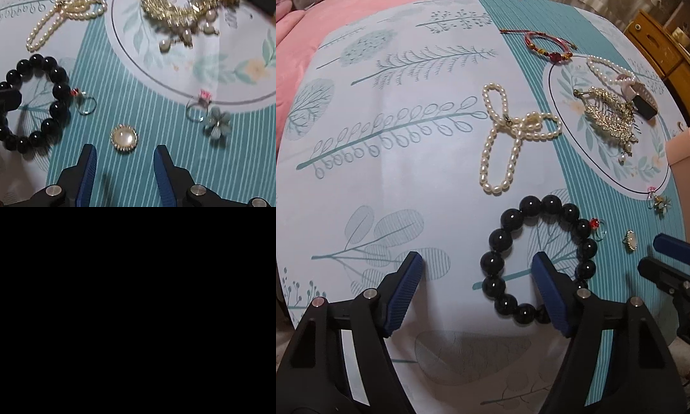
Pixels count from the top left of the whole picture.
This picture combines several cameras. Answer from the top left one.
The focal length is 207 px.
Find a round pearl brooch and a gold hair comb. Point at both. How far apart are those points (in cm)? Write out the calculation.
Round pearl brooch: pixel (124, 135), depth ≈ 14.6 cm
Gold hair comb: pixel (178, 4), depth ≈ 16.8 cm
Difference in the image plane ≈ 12.2 cm
Depth difference = 16.8 − 14.6 = 2.2 cm
Straight-line distance = √(difference in the image plane² + depth difference²) = √(12.2² + 2.2²) = 12.4 cm
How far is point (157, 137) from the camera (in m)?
0.143
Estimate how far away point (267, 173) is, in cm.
11.6
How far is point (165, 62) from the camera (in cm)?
15.6
